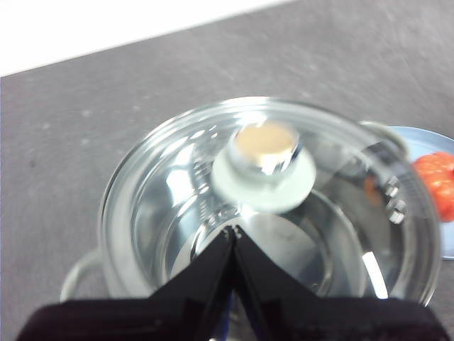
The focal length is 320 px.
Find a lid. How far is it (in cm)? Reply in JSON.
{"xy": [325, 197], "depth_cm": 30.6}
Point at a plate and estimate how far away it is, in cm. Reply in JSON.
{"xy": [423, 141], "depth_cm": 45.3}
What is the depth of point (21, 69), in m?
0.613
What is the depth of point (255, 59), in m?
0.623
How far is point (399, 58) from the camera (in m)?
0.602
